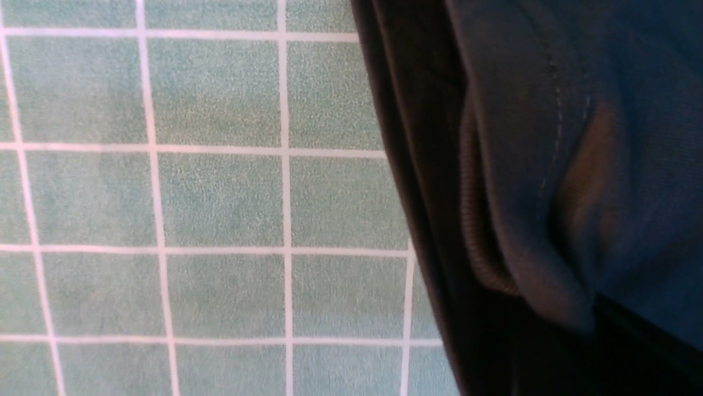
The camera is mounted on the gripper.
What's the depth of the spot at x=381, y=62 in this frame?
6.1 in
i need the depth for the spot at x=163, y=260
7.5 in
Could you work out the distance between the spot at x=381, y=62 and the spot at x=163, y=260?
4.3 in
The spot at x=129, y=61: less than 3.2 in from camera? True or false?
false
